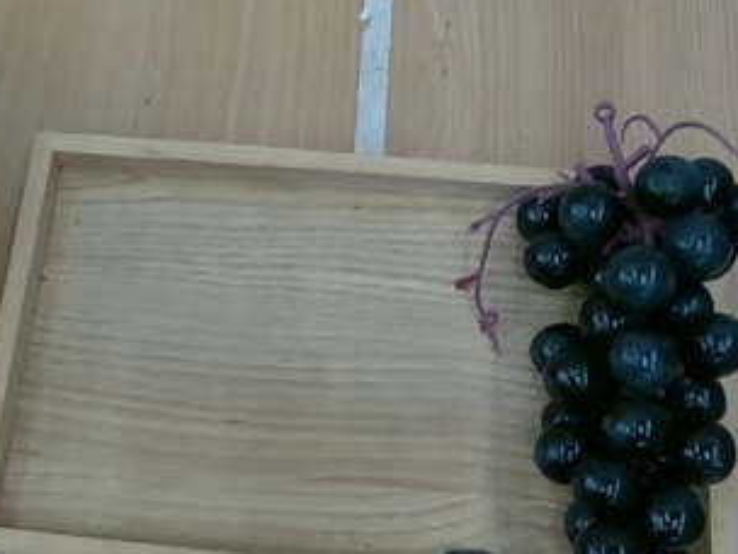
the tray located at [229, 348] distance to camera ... 0.349 m.
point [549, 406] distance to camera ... 0.331 m.
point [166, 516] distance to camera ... 0.327 m.
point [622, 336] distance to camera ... 0.304 m.
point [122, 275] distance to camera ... 0.358 m.
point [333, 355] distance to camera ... 0.350 m.
